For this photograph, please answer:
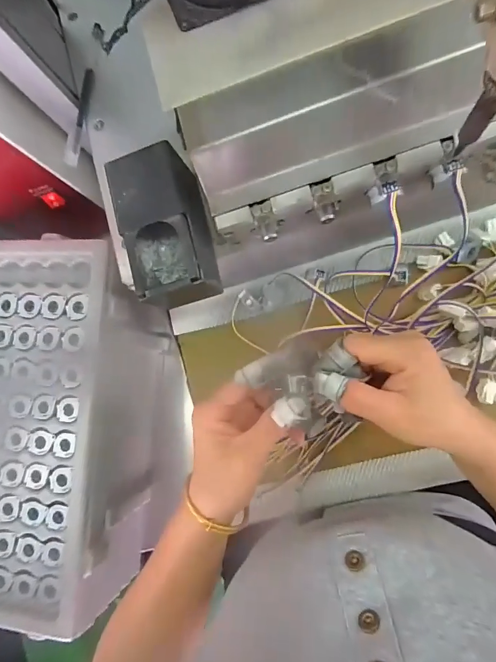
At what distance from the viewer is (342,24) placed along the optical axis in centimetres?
23.9

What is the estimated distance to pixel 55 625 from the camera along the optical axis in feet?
1.18

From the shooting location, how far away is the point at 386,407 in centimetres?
22.8

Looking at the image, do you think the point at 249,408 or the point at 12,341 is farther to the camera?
the point at 12,341

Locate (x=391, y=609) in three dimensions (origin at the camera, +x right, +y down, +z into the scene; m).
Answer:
(0.081, 0.157, 0.212)

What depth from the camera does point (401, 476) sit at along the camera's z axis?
408mm

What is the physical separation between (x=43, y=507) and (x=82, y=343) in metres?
0.17

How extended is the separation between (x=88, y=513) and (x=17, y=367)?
17.4 cm

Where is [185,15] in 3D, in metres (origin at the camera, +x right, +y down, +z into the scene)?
(-0.041, -0.208, 0.249)

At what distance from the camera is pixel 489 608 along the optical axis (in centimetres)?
19.8

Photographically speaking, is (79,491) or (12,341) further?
(12,341)

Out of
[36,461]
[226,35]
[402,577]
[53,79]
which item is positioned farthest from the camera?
[36,461]

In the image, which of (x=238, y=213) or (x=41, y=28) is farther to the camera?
(x=41, y=28)

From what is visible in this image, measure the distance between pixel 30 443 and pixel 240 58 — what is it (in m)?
0.40

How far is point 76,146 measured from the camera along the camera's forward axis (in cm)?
37.2

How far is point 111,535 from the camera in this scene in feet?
1.30

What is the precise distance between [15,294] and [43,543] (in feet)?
0.87

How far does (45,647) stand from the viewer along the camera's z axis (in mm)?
824

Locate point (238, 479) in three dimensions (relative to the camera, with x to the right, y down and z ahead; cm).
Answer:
(-0.7, 10.0, 25.3)

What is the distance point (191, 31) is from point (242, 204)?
12.1 cm

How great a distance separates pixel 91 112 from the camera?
374 millimetres

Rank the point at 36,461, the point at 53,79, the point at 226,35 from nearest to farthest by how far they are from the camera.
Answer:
1. the point at 226,35
2. the point at 53,79
3. the point at 36,461

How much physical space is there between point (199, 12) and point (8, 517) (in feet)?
1.59
